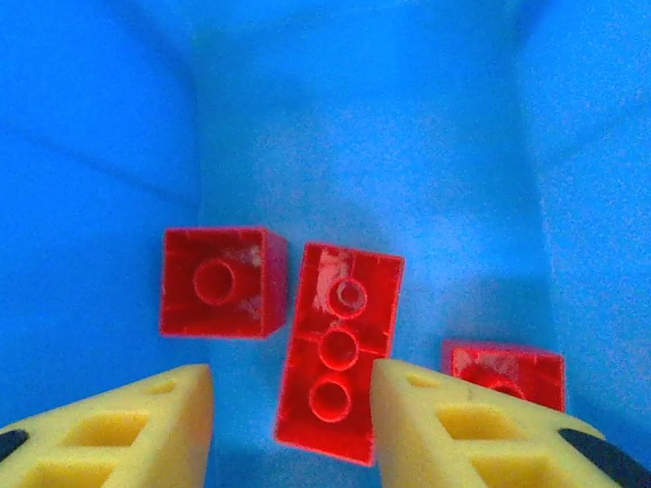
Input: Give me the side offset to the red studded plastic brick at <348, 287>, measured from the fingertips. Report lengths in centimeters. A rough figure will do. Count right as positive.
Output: 2
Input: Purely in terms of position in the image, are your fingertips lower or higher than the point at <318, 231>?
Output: lower
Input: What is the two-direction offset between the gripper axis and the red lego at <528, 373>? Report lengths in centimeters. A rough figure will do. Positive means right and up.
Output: 7, -3
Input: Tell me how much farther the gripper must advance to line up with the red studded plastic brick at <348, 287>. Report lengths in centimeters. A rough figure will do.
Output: 5
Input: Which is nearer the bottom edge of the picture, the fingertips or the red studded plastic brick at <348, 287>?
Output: the fingertips
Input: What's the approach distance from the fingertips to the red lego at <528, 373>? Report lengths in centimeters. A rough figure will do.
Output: 3
